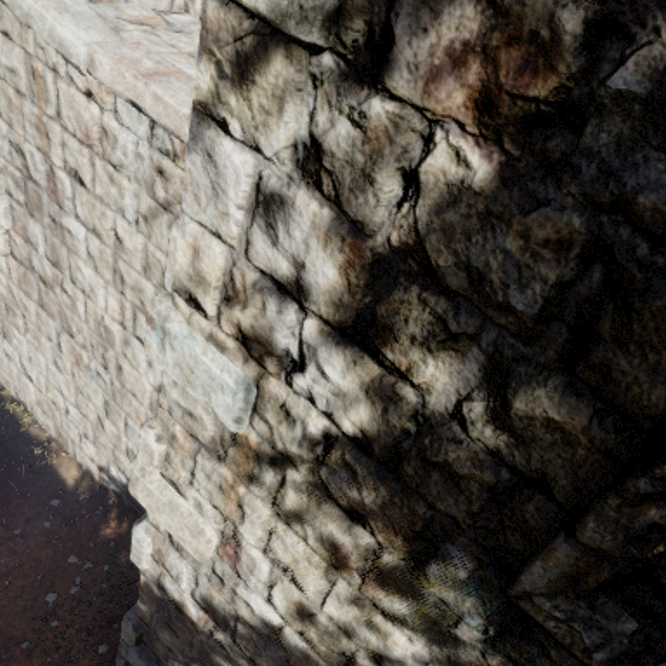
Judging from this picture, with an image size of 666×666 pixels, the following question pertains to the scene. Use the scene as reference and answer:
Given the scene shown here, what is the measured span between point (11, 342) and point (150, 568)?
4.90m

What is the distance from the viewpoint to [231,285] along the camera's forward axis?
2.32 metres

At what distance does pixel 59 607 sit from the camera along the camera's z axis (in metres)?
6.57

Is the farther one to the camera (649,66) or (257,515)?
(257,515)

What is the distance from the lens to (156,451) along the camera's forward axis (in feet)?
10.7

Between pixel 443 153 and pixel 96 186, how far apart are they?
4294 mm

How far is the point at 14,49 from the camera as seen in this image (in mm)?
4998

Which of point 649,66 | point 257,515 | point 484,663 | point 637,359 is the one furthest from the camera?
point 257,515

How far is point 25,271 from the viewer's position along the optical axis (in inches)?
262

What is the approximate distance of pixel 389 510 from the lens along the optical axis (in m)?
2.24

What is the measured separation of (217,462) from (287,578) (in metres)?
0.75

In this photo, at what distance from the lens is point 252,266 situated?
86.4 inches

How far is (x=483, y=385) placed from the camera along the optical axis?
1.72m

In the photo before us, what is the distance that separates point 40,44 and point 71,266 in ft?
6.65

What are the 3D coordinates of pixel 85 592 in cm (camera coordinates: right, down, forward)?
(-295, 313, 676)

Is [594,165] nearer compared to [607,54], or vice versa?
[607,54]

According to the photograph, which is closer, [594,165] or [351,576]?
[594,165]

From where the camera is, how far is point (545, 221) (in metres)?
1.41

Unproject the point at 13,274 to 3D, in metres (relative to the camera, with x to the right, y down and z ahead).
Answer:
(-3.75, -0.66, 6.90)

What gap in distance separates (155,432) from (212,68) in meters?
2.05

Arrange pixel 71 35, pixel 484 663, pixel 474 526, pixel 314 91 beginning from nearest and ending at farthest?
pixel 314 91, pixel 474 526, pixel 484 663, pixel 71 35

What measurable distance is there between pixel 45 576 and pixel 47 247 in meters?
3.92

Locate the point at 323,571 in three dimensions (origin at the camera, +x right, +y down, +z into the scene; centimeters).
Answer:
(-4, 120, 274)
